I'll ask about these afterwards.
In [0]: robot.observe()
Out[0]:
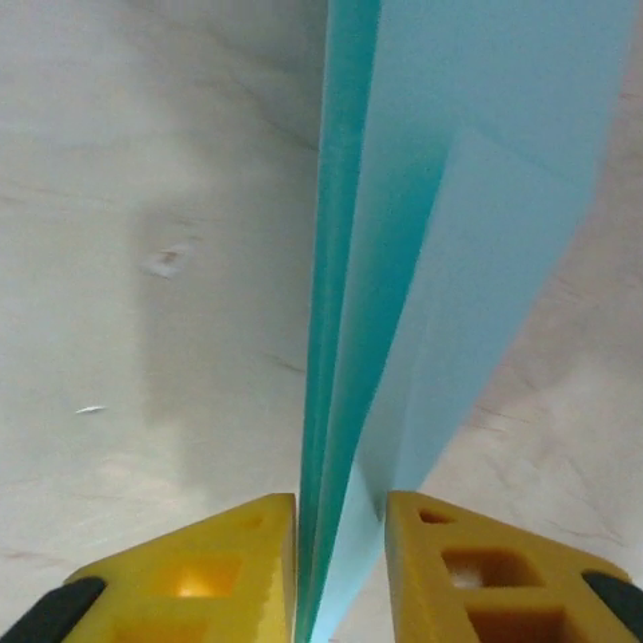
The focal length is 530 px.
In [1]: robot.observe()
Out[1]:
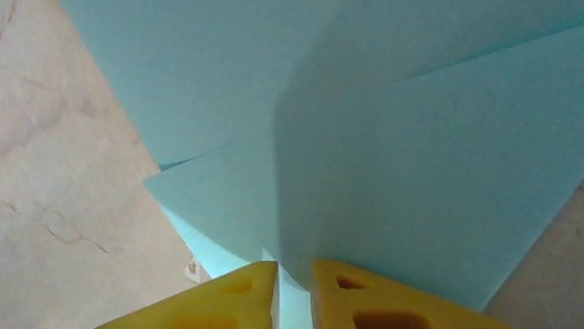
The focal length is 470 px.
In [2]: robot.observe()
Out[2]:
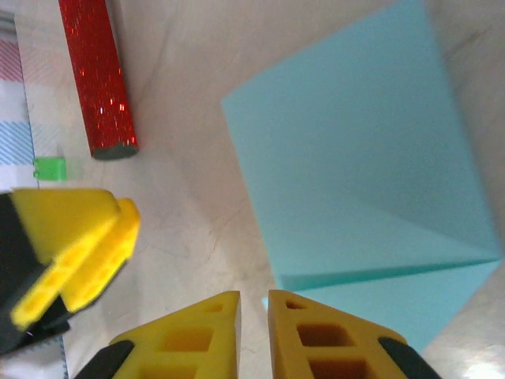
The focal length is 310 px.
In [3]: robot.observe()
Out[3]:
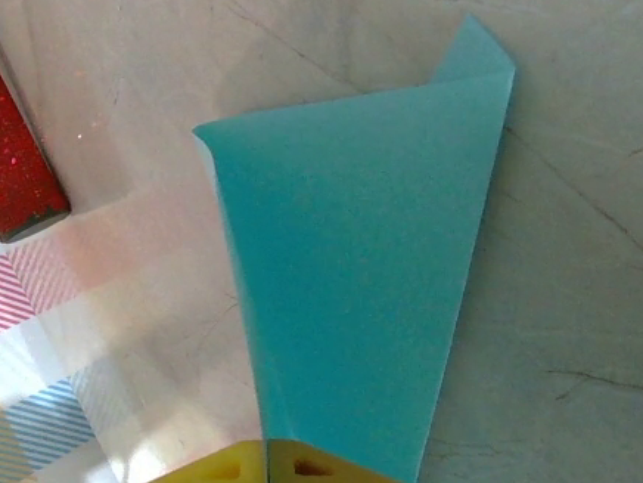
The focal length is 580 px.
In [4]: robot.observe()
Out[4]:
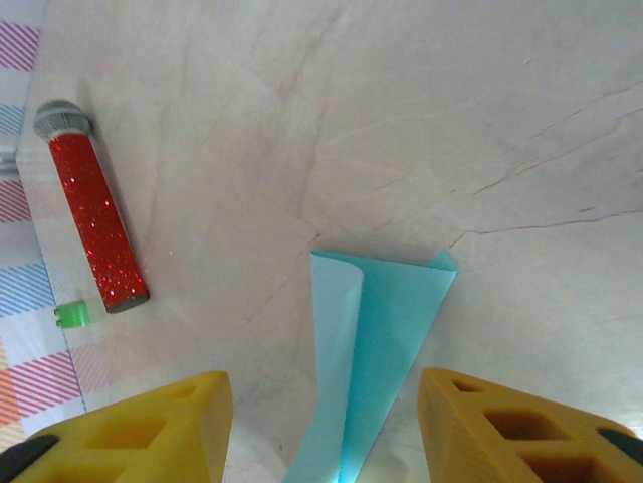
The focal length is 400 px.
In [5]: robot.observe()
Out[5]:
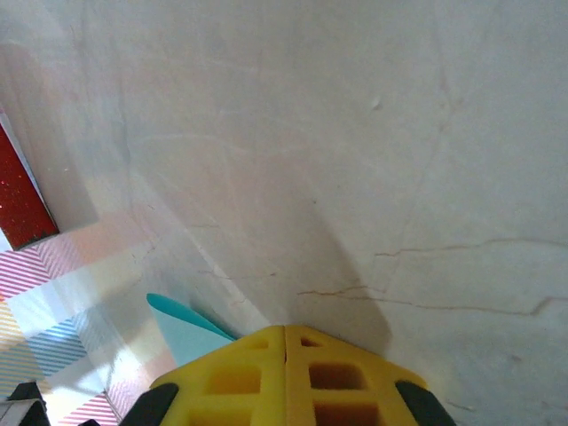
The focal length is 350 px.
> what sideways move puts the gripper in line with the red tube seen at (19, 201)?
left 240 millimetres
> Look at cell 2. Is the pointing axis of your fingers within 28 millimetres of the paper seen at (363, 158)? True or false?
false
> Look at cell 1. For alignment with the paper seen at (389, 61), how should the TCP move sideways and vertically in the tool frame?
right 13 millimetres / up 49 millimetres
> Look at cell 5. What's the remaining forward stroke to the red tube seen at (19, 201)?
approx. 219 millimetres
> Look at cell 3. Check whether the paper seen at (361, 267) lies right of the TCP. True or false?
true
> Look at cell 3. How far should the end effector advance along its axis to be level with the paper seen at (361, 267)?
approx. 20 millimetres
